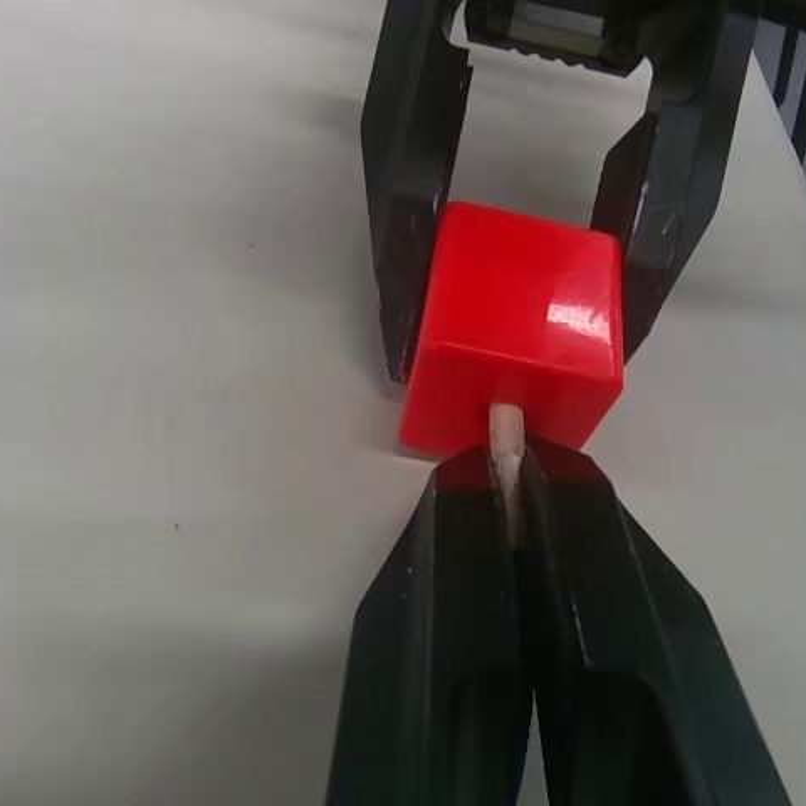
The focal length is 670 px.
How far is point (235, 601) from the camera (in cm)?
9.7
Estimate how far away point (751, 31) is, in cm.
11.0
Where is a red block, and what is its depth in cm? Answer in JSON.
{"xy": [518, 336], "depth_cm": 9.4}
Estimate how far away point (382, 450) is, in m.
0.11
